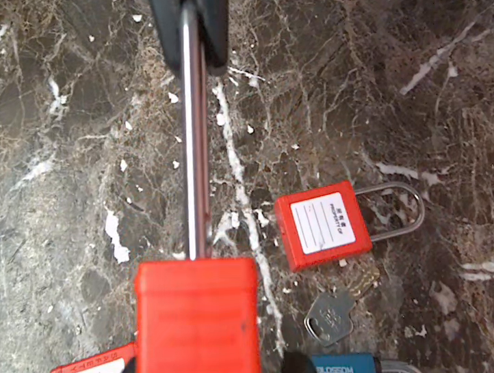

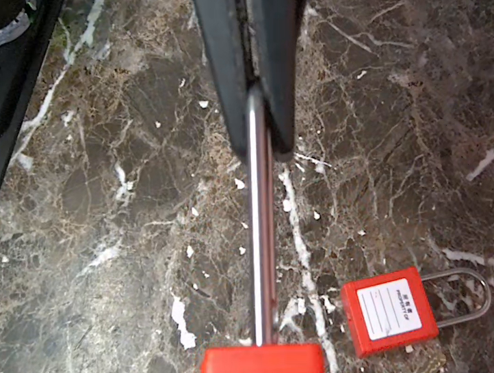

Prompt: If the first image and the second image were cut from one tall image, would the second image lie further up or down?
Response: Up

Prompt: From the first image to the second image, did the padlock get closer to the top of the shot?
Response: No

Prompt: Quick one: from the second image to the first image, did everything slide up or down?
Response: Up

